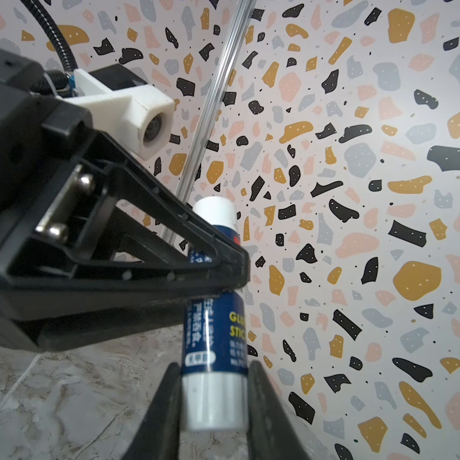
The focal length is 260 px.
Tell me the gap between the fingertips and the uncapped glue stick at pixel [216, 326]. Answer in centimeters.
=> 1.7 centimeters.
